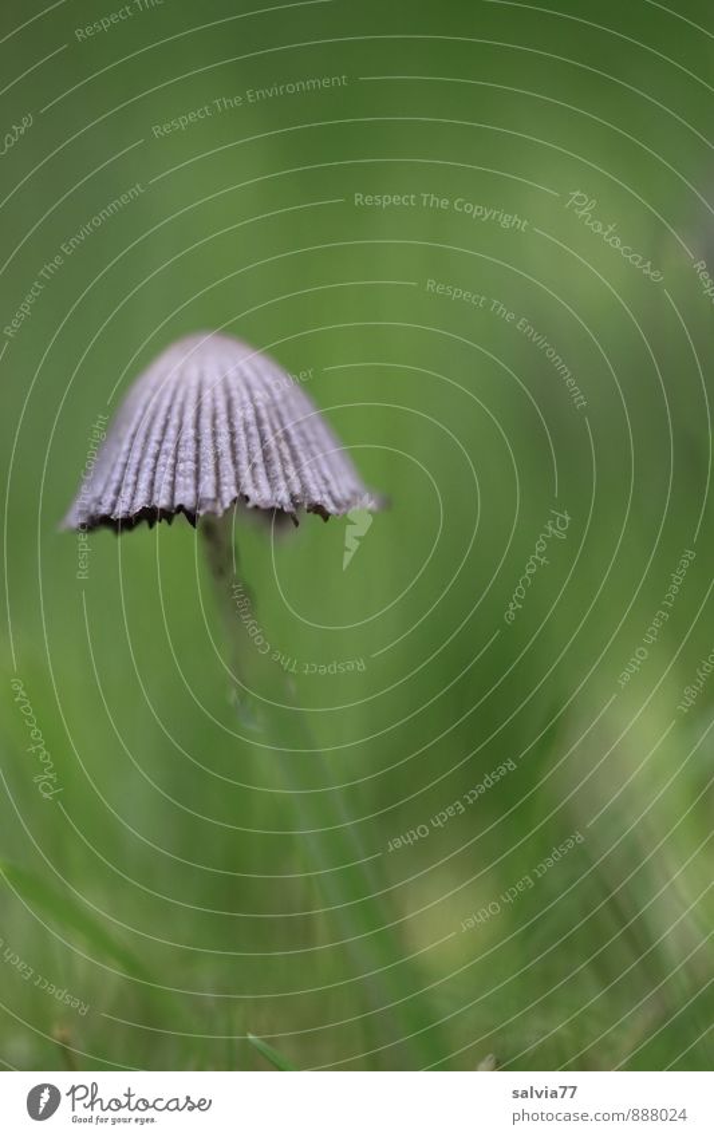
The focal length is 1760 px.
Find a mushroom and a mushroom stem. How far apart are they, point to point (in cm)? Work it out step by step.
Mushroom: pixel (216, 450), depth ≈ 10.0 cm
Mushroom stem: pixel (228, 604), depth ≈ 10.3 cm
Difference in the image plane ≈ 0.9 cm
Depth difference = 10.3 − 10.0 = 0.3 cm
Distance = √(difference in the image plane² + depth difference²) = √(0.9² + 0.3²) = 0.9 cm
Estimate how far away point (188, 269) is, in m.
0.13
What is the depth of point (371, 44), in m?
0.13
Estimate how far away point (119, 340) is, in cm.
12.7
